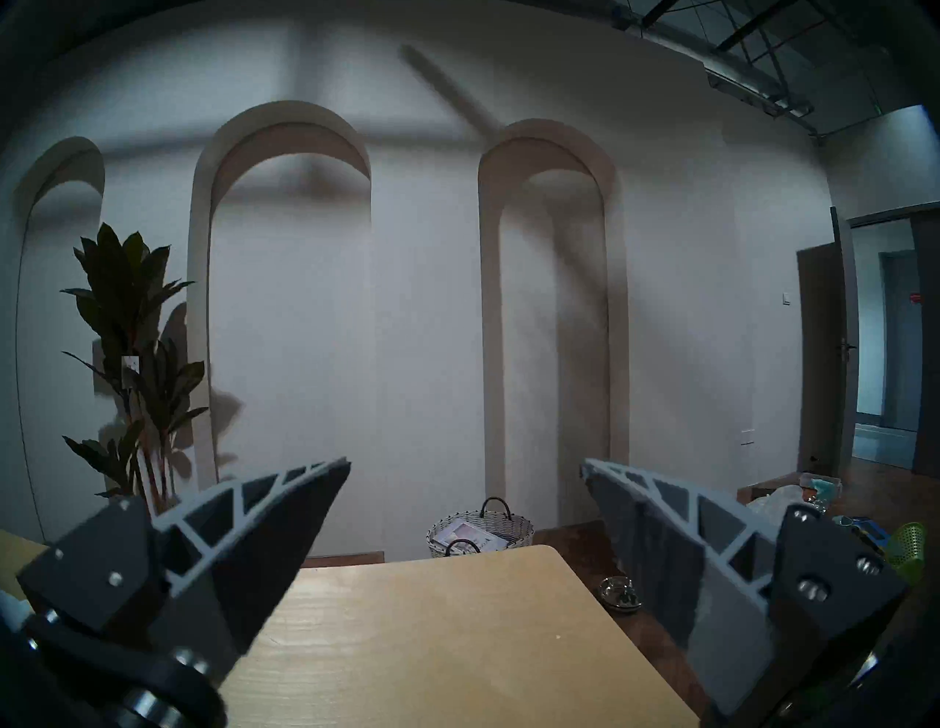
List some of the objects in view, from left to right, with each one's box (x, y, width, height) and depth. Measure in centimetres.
green potted plant: [62, 223, 145, 290]; 113.5 cm
white wicker basket: [426, 496, 109, 61]; 135.1 cm
white plastic bag: [747, 485, 56, 46]; 112.9 cm

